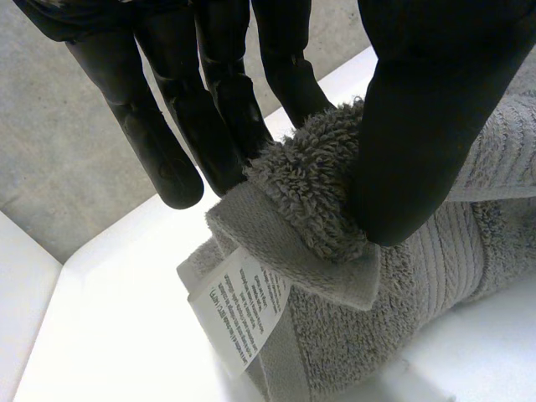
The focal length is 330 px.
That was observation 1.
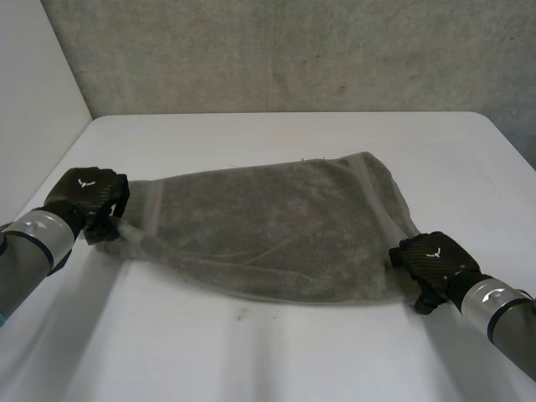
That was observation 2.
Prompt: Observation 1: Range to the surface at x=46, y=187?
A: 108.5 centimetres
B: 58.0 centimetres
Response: B

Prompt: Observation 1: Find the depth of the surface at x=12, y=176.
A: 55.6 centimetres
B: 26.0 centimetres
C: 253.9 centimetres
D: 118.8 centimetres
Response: A

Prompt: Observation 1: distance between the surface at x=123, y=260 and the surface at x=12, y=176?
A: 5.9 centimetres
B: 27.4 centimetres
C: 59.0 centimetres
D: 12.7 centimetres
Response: B

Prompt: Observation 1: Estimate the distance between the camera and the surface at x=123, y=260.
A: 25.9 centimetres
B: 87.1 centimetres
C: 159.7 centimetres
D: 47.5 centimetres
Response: D

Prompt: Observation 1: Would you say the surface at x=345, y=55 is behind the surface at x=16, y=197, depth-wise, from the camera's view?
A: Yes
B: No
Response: A

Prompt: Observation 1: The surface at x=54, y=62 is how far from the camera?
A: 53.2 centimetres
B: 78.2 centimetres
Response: A

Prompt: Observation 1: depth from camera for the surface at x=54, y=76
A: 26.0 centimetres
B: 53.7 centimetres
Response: B

